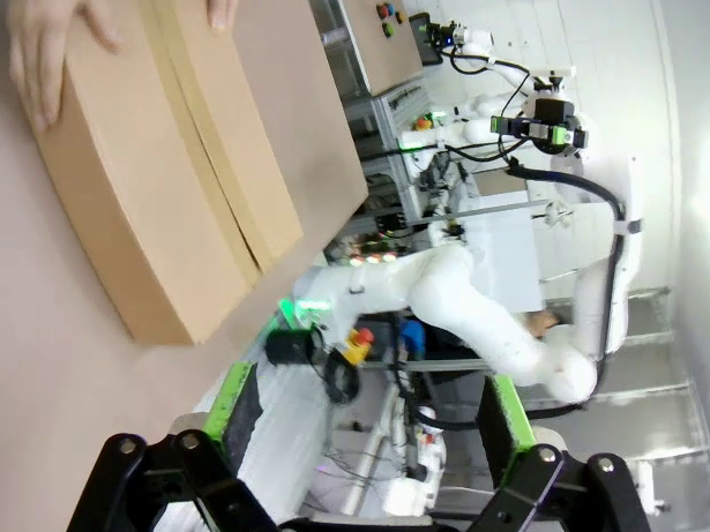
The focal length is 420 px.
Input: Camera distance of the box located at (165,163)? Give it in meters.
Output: 0.363
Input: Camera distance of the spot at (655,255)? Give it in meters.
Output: 3.076
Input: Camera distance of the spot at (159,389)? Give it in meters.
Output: 0.442
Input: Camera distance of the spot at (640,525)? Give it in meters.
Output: 0.063
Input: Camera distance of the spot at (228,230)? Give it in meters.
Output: 0.437
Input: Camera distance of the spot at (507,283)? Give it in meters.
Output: 1.948
